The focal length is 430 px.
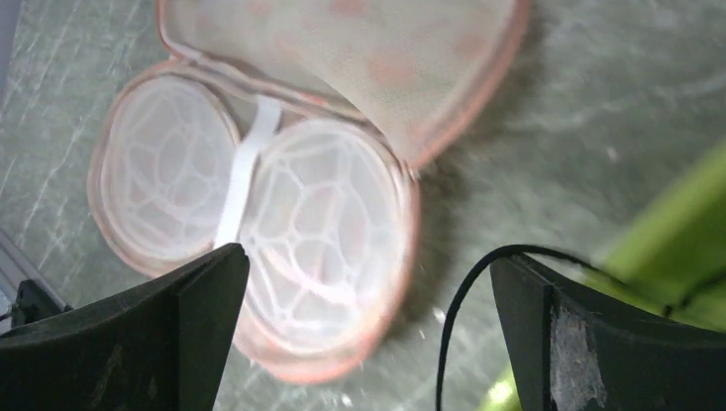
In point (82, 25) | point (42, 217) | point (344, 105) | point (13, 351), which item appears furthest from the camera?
point (42, 217)

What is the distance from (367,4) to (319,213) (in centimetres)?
13.3

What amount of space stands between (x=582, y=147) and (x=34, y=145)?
58.9 cm

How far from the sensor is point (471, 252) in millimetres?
247

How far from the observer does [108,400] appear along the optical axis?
77 millimetres

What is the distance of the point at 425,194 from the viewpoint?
262 mm

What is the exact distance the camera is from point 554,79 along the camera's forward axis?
8.73 inches

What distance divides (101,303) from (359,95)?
0.17 meters

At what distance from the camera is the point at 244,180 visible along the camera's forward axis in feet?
1.04

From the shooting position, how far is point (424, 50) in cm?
22.0

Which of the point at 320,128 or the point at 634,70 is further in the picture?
the point at 320,128

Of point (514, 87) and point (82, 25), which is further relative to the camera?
point (82, 25)

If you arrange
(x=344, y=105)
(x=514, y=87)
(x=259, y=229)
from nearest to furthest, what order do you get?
(x=514, y=87) < (x=344, y=105) < (x=259, y=229)

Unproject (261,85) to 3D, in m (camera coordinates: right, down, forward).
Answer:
(-0.073, -0.087, 0.316)

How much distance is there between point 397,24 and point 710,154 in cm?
16.5

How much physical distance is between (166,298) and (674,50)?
0.23 metres

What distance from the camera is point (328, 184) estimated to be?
0.945 feet

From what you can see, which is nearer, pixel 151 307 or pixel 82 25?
pixel 151 307

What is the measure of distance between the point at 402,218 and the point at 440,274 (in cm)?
5.0

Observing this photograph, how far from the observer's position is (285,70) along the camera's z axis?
30.1 centimetres

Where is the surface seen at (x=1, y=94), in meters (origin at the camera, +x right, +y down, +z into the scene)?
(-0.463, -0.142, 0.569)

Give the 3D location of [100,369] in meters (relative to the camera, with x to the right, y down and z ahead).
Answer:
(-0.045, 0.028, 0.075)

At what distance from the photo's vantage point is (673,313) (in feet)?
0.62
